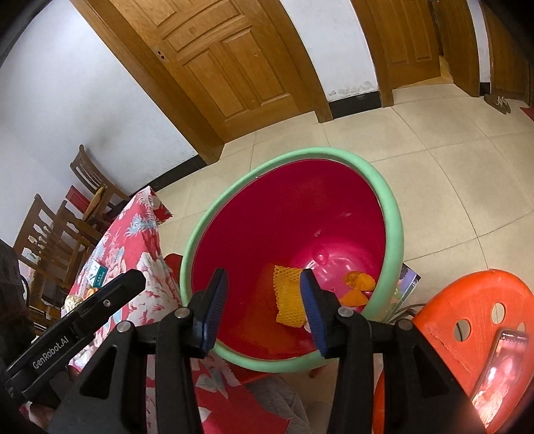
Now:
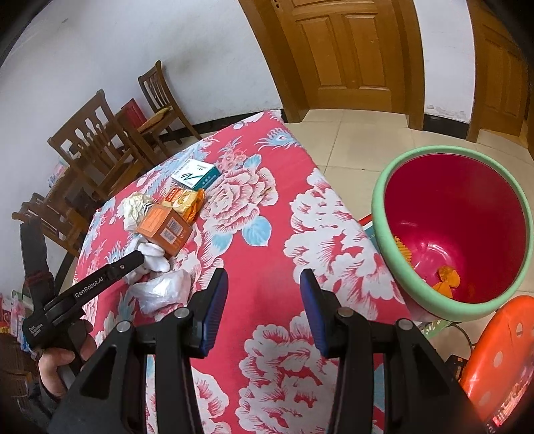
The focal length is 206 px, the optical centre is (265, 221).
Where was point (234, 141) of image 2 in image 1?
[116, 234]
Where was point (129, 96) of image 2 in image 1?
[69, 183]
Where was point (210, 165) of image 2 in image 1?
[99, 265]
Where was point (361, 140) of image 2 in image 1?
[275, 156]
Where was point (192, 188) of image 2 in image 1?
[92, 286]
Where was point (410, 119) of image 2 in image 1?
[317, 113]
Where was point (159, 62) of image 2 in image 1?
[82, 146]
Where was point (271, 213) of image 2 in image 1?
hidden
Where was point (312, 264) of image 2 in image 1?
hidden
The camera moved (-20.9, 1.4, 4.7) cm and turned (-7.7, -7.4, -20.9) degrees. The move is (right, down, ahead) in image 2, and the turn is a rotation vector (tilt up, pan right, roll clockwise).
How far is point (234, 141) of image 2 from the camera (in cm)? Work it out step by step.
Same point in image 1: (116, 234)
Lens distortion: too large to triangulate
Depth by eye ≈ 36.2 cm
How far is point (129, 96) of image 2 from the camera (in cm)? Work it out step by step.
Same point in image 1: (69, 183)
Lens distortion: too large to triangulate
Depth by eye ≈ 162.7 cm
